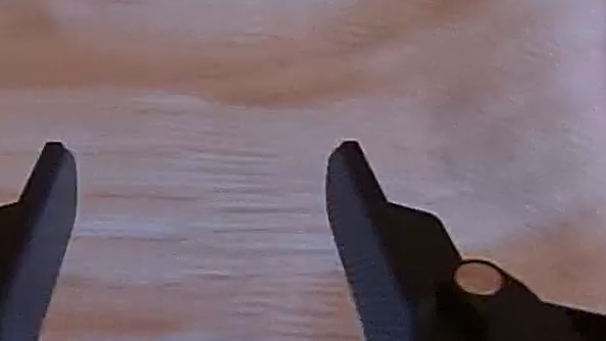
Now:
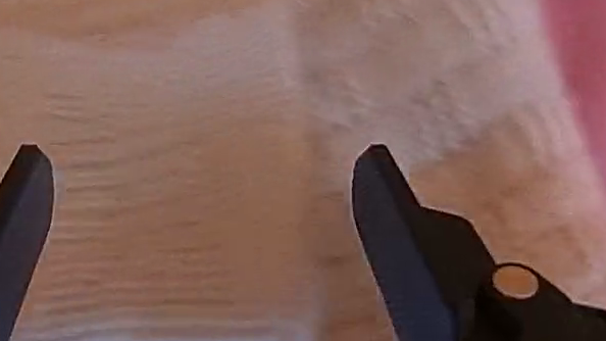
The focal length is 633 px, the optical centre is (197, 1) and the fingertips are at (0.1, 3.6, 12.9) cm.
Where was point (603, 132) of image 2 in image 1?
out of view
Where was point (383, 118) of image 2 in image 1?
[485, 195]
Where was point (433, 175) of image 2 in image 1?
[522, 243]
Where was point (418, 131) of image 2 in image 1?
[514, 208]
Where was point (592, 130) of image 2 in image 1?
out of view
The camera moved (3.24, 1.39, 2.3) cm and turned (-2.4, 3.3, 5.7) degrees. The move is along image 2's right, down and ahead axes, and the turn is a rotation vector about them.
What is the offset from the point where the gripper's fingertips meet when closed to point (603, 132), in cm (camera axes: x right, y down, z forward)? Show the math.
In image 1: out of view, so can't triangulate
Depth by eye ≈ 14.6 cm
Right of the camera ≈ 11.2 cm
Down from the camera ≈ 3.6 cm
Offset = (right, down, depth) − fingertips = (11.2, 3.6, 14.6) − (0.1, 3.6, 12.9) = (11.1, 0.0, 1.7) cm
Is that point where the fingertips would close? no
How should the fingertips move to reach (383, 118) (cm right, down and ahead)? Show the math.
In image 1: (485, 195)
Lens distortion: too large to triangulate
Depth by eye ≈ 15.0 cm
Right of the camera ≈ 4.6 cm
Down from the camera ≈ 2.9 cm
Offset = (right, down, depth) − fingertips = (4.6, 2.9, 15.0) − (0.1, 3.6, 12.9) = (4.5, -0.7, 2.1) cm
Is that point where the fingertips would close? no
